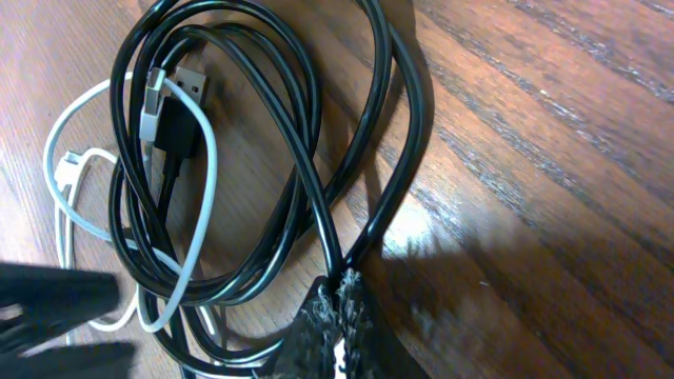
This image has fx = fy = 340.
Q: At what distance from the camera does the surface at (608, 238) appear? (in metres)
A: About 0.067 m.
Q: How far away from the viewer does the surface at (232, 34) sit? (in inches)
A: About 4.8 in.
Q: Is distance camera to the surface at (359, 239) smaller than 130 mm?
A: Yes.
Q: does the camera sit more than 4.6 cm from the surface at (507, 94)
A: Yes.
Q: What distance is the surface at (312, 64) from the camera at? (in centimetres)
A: About 10.3 cm.
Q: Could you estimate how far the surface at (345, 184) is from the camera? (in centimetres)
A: About 10.0 cm.
